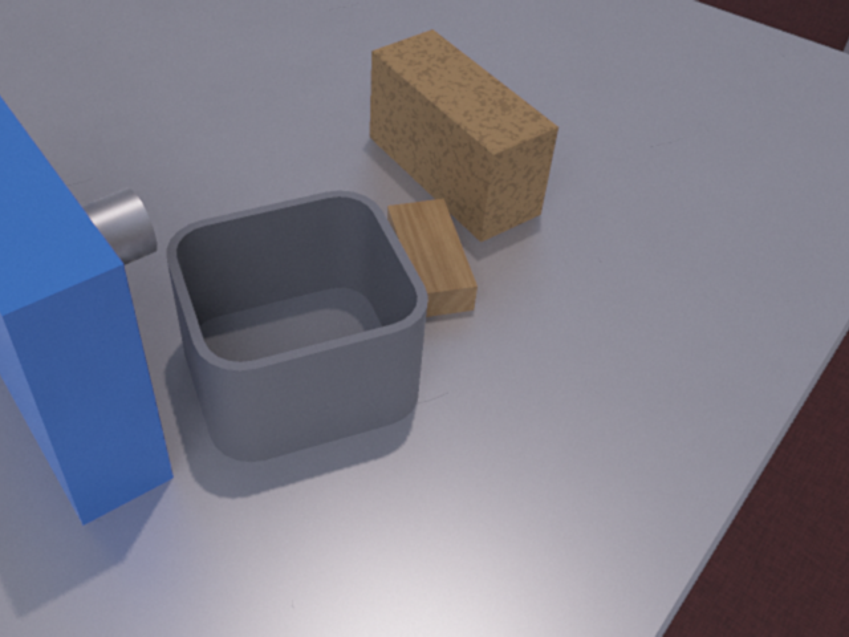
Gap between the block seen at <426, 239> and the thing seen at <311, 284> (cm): 1.4
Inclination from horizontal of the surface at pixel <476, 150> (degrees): 89
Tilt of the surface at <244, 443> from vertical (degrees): 0
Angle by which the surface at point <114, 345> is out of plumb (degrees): 0
